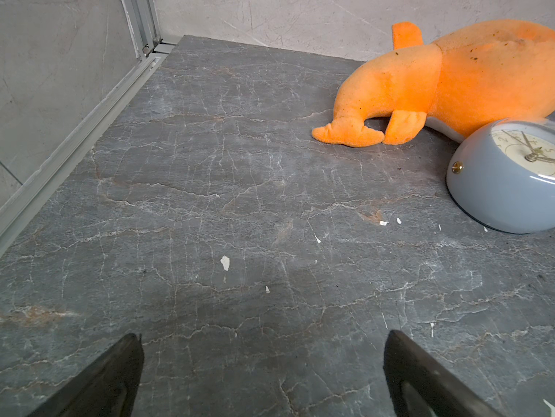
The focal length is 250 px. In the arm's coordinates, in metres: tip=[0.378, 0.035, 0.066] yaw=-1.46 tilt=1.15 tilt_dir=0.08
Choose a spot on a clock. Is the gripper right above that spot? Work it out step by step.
Clock: at (525, 171)
Going straight down, the gripper lands at: (257, 372)
Gap right in the picture ≈ 0.186 m
Gap up in the picture ≈ 0.106 m
Picture right, in the arm's axes = (cos(yaw), sin(yaw)) = (cos(-1.46), sin(-1.46)) = (0.111, -0.994)
Picture up, in the arm's axes = (-sin(yaw), cos(yaw)) = (0.994, 0.111)
Move = gap right · picture right + gap up · picture up = 0.186 · (0.111, -0.994) + 0.106 · (0.994, 0.111) = (0.126, -0.173) m
New position = tip + move = (0.378, 0.035) + (0.126, -0.173) = (0.504, -0.138) m
Distance to move = √(0.126² + (-0.173)²) = 0.214 m
Lined up (within 0.02 m)? 0.214 ≥ 0.02, so no
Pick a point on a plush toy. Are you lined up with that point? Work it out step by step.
Plush toy: at (496, 71)
Going straight down, the gripper lands at: (257, 372)
Gap right in the picture ≈ 0.199 m
Gap up in the picture ≈ 0.194 m
Picture right, in the arm's axes = (cos(yaw), sin(yaw)) = (cos(-1.46), sin(-1.46)) = (0.111, -0.994)
Picture up, in the arm's axes = (-sin(yaw), cos(yaw)) = (0.994, 0.111)
Move = gap right · picture right + gap up · picture up = 0.199 · (0.111, -0.994) + 0.194 · (0.994, 0.111) = (0.215, -0.176) m
New position = tip + move = (0.378, 0.035) + (0.215, -0.176) = (0.593, -0.141) m
Distance to move = √(0.215² + (-0.176)²) = 0.278 m
Lined up (within 0.02 m)? 0.278 ≥ 0.02, so no
